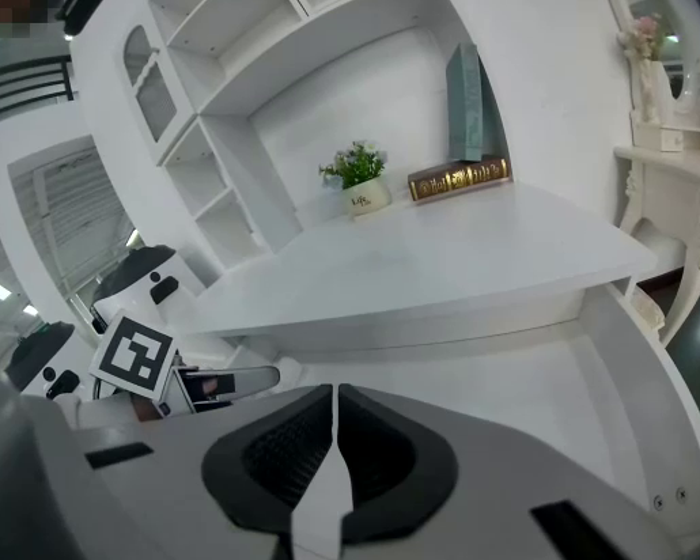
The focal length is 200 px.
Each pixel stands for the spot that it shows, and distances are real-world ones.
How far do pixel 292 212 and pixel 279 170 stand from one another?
175 millimetres

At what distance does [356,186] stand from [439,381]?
46.1 cm

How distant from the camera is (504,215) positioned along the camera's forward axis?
0.27 metres

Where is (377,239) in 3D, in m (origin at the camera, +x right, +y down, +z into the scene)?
(0.050, -0.074, 0.376)

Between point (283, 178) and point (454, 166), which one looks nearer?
point (454, 166)

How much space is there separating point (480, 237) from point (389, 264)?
0.13 m

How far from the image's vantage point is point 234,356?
313mm

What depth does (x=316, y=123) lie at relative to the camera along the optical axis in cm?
60.8

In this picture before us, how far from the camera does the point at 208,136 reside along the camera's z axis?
0.46 metres

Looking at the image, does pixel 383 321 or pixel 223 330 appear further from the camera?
pixel 223 330

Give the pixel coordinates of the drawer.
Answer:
[662,393]

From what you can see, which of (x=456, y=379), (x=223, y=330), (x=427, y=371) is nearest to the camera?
(x=456, y=379)

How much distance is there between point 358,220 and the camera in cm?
54.5

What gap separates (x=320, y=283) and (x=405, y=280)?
0.14 metres

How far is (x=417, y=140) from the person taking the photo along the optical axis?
0.57 meters

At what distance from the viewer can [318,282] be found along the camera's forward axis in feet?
1.04

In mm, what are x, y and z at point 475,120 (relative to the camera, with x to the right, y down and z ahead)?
(257, -326, 327)

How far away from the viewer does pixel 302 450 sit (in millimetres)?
68
